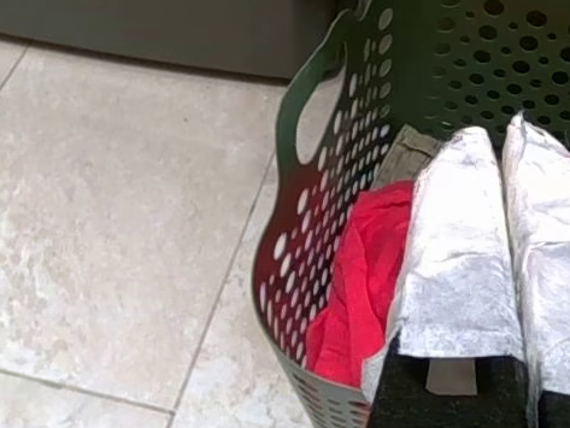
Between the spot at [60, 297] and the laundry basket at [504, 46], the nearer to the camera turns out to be the laundry basket at [504, 46].
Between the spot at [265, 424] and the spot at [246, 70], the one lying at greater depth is the spot at [246, 70].
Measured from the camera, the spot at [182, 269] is 85 centimeters away.
